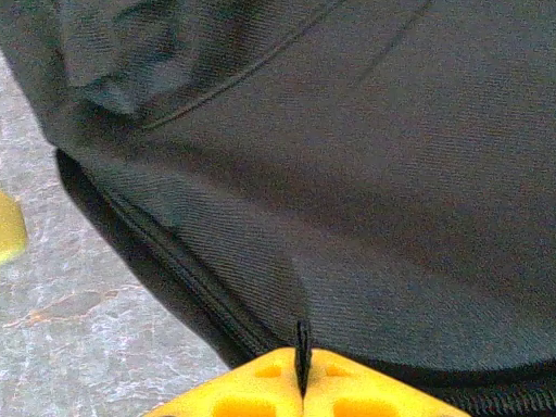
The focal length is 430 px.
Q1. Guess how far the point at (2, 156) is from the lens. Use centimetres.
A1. roughly 37.3 centimetres

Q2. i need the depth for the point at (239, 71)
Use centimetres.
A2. roughly 21.1 centimetres

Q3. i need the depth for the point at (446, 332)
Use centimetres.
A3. roughly 14.4 centimetres

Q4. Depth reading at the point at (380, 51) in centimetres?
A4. roughly 20.1 centimetres

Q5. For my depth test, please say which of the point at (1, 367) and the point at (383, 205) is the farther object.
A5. the point at (1, 367)

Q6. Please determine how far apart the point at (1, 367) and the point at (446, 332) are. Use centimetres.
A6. roughly 30.7 centimetres

